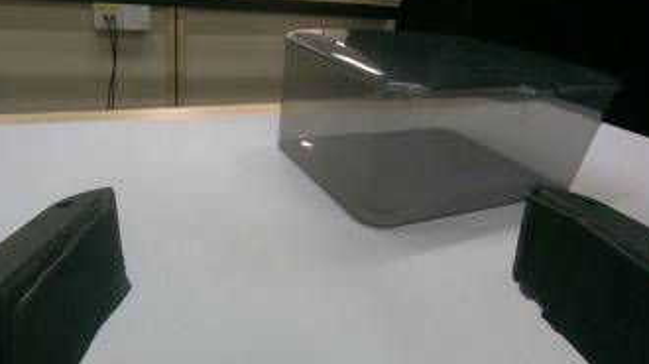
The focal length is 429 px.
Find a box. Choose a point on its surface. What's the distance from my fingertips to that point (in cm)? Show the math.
Where the fingertips would meet: pixel (312, 206), depth ~ 11.4 cm
Box: pixel (437, 123), depth ~ 26.6 cm
Ahead = object depth - fingertip depth = 26.6 - 11.4 = 15.2 cm
Right of the fingertips ~ 9.1 cm
Down from the fingertips ~ -4.2 cm
Straight-line distance = sqrt(ahead**2 + right**2 + down**2) = sqrt(15.2**2 + 9.1**2 + (-4.2)**2) = 18.2 cm
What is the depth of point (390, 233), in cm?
29.0
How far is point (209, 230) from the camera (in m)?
0.274
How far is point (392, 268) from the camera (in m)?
0.258
